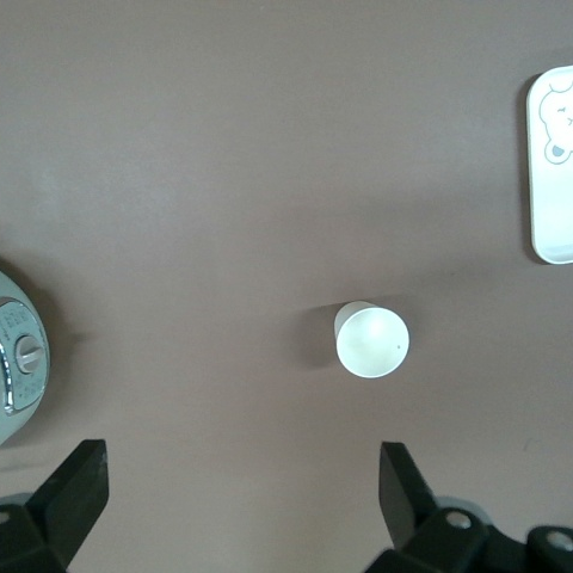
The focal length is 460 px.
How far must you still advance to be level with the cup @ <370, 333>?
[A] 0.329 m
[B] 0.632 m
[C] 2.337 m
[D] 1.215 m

[A]

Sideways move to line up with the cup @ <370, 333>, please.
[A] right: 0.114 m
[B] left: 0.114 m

[A]

